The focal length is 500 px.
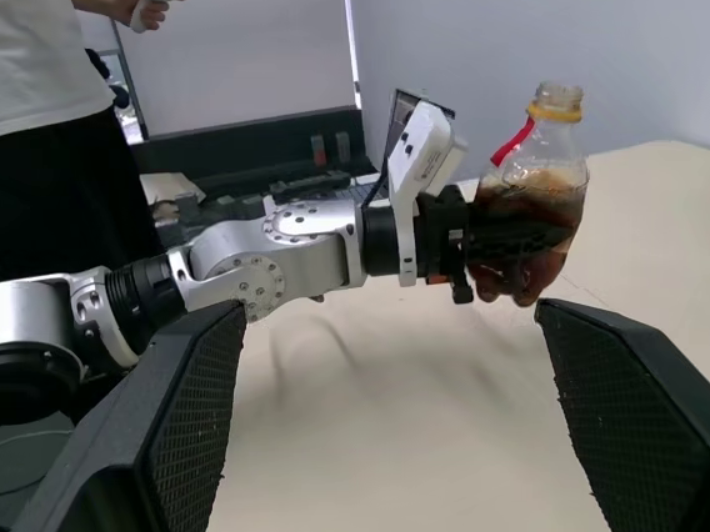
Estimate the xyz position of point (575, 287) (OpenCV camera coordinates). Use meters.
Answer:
(0.203, 0.020, 0.458)

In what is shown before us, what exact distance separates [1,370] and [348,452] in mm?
208

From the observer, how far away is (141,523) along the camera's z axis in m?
0.059

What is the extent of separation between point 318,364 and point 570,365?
1.076ft

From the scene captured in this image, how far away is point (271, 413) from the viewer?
0.364 meters

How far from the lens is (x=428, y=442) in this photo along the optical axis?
0.325 meters

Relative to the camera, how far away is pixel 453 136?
0.268m

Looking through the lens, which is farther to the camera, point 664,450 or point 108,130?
point 108,130

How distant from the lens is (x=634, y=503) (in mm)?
73

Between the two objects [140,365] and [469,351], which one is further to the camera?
[469,351]

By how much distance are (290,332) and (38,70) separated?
0.713m

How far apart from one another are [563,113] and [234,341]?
0.844 feet

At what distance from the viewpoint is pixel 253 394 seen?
38.5 cm

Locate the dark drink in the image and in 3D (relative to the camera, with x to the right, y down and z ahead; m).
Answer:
(525, 212), at (0.103, -0.032, 0.301)

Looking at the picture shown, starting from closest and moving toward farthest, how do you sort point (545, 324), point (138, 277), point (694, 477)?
point (694, 477) → point (545, 324) → point (138, 277)

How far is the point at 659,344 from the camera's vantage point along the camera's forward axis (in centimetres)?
7.5

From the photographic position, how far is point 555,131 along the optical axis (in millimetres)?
288

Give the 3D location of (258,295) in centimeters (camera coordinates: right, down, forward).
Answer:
(-6.1, 1.9, 30.8)
